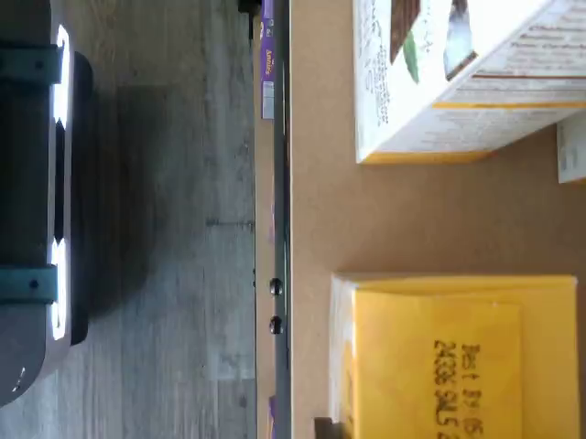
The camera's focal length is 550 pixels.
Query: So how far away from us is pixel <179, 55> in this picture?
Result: 0.975 m
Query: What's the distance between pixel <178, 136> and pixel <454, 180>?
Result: 0.781 m
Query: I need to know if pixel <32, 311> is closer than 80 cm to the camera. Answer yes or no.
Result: yes
